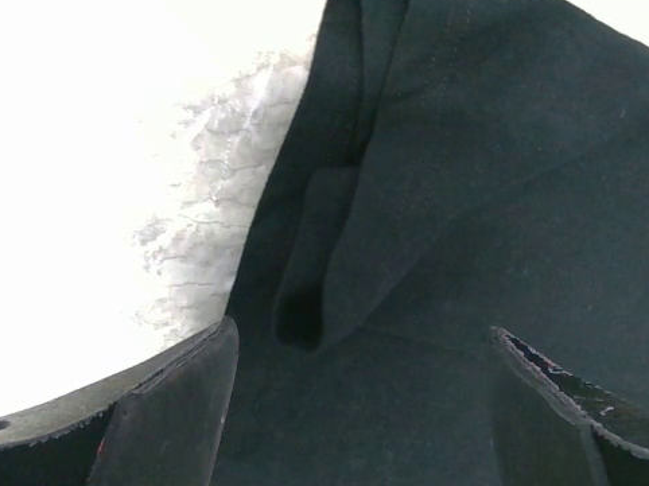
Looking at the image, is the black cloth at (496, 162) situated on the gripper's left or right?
right
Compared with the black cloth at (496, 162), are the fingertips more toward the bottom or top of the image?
bottom
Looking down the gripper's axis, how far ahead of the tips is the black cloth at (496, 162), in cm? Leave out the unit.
7
